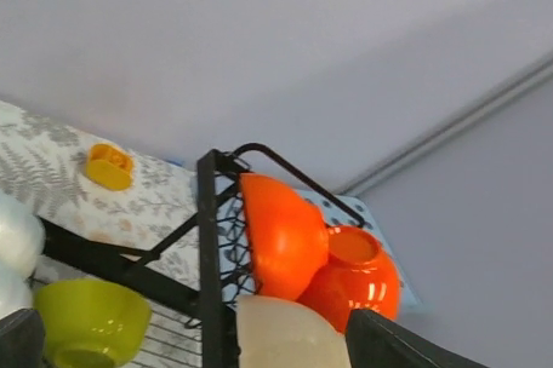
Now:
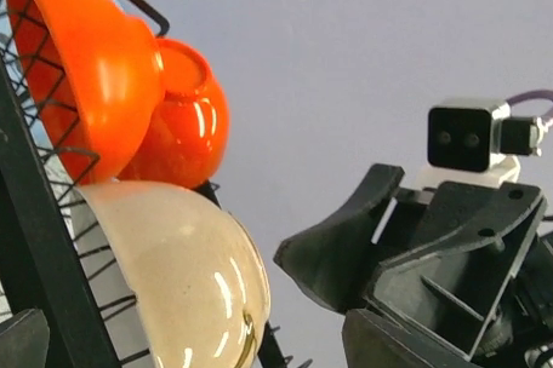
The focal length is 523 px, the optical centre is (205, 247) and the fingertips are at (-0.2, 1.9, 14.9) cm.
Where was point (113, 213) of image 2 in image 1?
[248, 311]
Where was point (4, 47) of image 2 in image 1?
[233, 216]
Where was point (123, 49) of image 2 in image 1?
[297, 224]
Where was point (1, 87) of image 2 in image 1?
[211, 233]
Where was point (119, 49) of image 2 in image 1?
[294, 223]
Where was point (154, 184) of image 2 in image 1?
[292, 304]
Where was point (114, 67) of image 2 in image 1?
[288, 233]
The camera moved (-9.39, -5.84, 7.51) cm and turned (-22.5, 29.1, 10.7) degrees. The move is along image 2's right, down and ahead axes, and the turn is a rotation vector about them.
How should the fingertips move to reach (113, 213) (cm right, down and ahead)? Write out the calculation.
Same point in image 1: (248, 311)
Lens distortion: small
Corrected for the turn = (248, 311) rotated by (22.5, -29.1, -10.7) degrees = (-46, 112)
Shift in x = -46 - 113 = -159 px
Pixels from centre = -46 - 205 = -251 px
Depth = (focal length · move right - pixels from centre · move ahead) / shift = (523 · (-9.39) - (-251) · 7.51) / (-159) = (-4910.97 - (-1885.01)) / (-159) = -3025.96 / (-159) = 19.0 cm
Right of the camera = (x - centre x) · depth / focal length = (113 - 205) · 19.0 / 523 = -3.3 cm
Down from the camera = (y - centre y) · depth / focal length = (213 - 247) · 19.0 / 523 = -1.2 cm
Offset = (right, down, depth) - fingertips = (-3.3, -1.2, 19.0) - (-0.2, 1.9, 14.9) = (-3.1, -3.1, 4.1) cm
Between the fingers? no
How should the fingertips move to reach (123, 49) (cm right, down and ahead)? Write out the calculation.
Same point in image 1: (297, 224)
Lens distortion: small
Corrected for the turn = (297, 224) rotated by (22.5, -29.1, -10.7) degrees = (-13, 0)
Shift in x = -13 - 123 = -136 px
Pixels from centre = -13 - 205 = -218 px
Depth = (focal length · move right - pixels from centre · move ahead) / shift = (523 · (-9.39) - (-218) · 7.51) / (-136) = (-4910.97 - (-1637.18)) / (-136) = -3273.79 / (-136) = 24.1 cm
Right of the camera = (x - centre x) · depth / focal length = (123 - 205) · 24.1 / 523 = -3.8 cm
Down from the camera = (y - centre y) · depth / focal length = (49 - 247) · 24.1 / 523 = -9.1 cm
Offset = (right, down, depth) - fingertips = (-3.8, -9.1, 24.1) - (-0.2, 1.9, 14.9) = (-3.6, -11.0, 9.2) cm
Between the fingers? no
